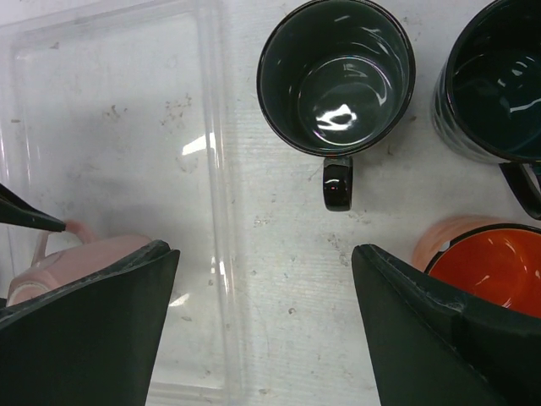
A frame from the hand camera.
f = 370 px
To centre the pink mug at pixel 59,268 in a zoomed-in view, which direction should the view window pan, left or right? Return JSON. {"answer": "left"}
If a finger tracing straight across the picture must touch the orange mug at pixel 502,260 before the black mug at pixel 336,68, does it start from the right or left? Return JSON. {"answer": "right"}
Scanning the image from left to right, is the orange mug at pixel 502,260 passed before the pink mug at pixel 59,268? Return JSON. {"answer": "no"}
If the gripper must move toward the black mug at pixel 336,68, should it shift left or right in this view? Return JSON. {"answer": "right"}
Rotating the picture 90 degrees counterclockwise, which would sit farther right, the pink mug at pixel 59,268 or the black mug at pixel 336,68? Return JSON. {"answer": "the pink mug"}
